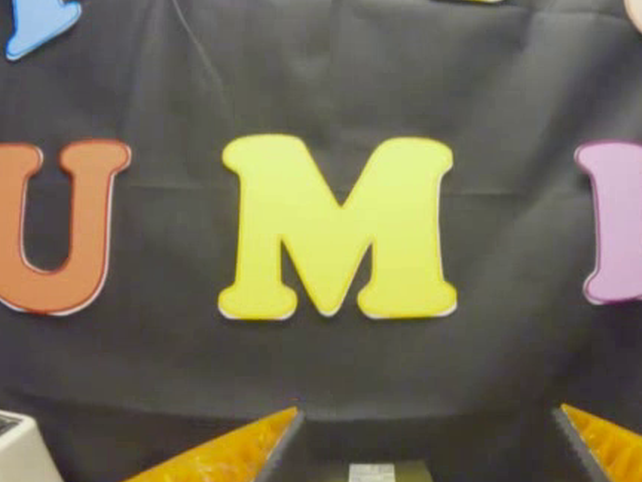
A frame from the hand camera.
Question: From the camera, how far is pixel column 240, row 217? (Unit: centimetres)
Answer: 70.2 centimetres.

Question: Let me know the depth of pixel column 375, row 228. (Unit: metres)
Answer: 0.700 metres.

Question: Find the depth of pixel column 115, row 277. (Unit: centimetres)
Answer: 68.6 centimetres.

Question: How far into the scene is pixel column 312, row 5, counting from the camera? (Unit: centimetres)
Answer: 71.2 centimetres.

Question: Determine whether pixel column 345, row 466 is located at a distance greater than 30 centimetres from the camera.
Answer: Yes.

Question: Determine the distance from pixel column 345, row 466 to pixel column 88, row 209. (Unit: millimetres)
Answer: 556 millimetres.

